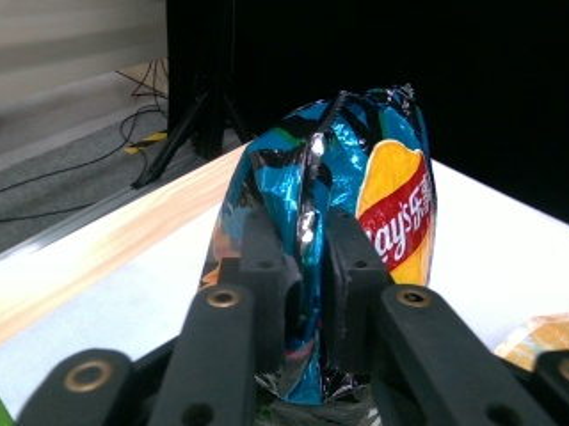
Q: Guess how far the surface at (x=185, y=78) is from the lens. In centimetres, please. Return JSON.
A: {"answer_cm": 132.7}
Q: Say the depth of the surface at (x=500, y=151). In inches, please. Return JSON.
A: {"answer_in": 44.1}
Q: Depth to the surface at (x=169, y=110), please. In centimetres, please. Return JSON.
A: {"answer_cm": 136.3}
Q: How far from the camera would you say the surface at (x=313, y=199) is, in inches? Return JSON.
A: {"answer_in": 4.0}
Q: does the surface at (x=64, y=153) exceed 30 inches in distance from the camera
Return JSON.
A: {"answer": true}
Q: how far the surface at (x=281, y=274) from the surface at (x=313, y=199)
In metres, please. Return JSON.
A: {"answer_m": 0.029}
